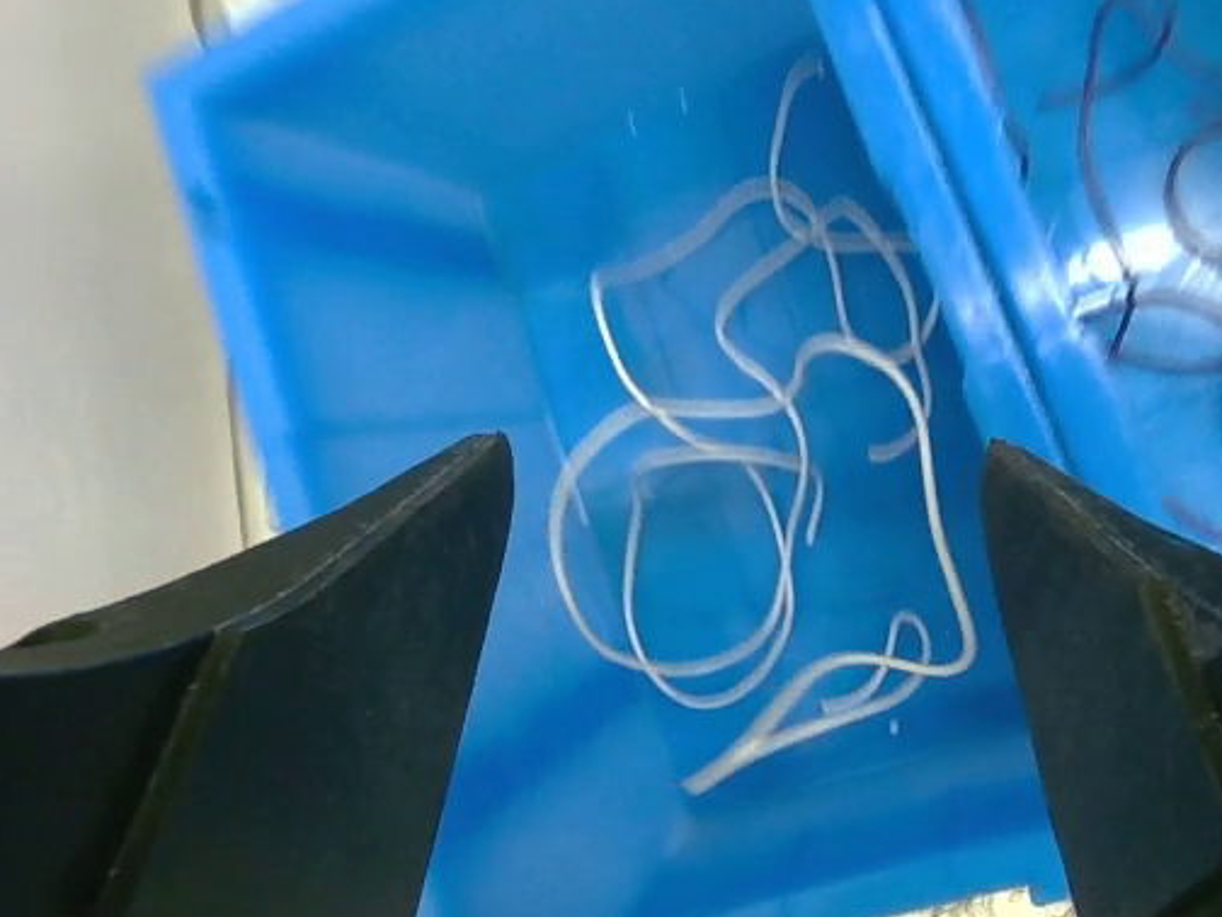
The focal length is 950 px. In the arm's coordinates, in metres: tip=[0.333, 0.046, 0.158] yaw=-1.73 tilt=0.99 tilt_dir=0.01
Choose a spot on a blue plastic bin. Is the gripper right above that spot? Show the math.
Blue plastic bin: pixel (495, 110)
Going straight down, the gripper lands at: (861, 451)
Gap right in the picture ~ -0.090 m
Gap up in the picture ~ 0.091 m
Picture right, in the arm's axes = (cos(yaw), sin(yaw)) = (cos(-1.73), sin(-1.73)) = (-0.159, -0.987)
Picture up, in the arm's axes = (-sin(yaw), cos(yaw)) = (0.987, -0.159)
Move = gap right * picture right + gap up * picture up = -0.090 * (-0.159, -0.987) + 0.091 * (0.987, -0.159) = (0.104, 0.074) m
Target = tip + move = (0.333, 0.046) + (0.104, 0.074) = (0.437, 0.120) m
Length of the move = sqrt(0.104**2 + 0.074**2) = 0.128 m
Lined up (within 0.02 m)? 0.128 >= 0.02, so no
